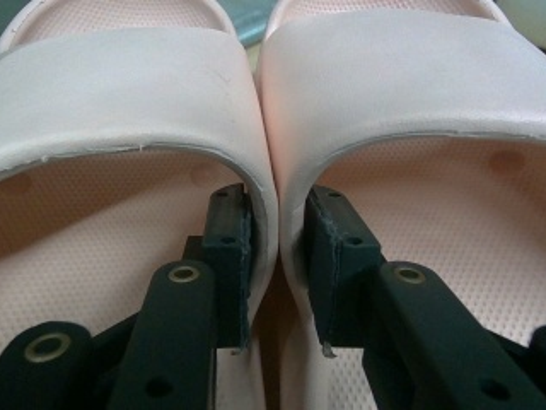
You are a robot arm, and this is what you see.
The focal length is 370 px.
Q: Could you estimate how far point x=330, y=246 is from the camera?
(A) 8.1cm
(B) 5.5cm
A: A
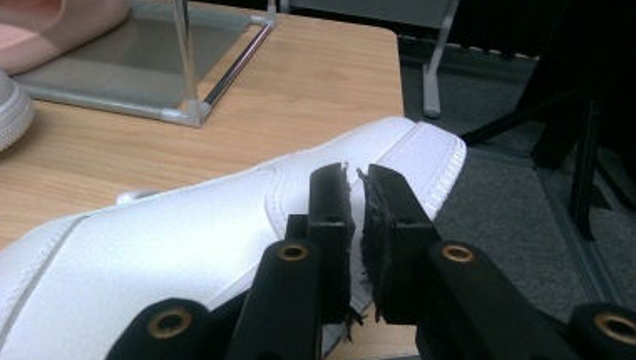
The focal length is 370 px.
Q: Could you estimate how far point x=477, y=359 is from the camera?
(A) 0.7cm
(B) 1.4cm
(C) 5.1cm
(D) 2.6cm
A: C
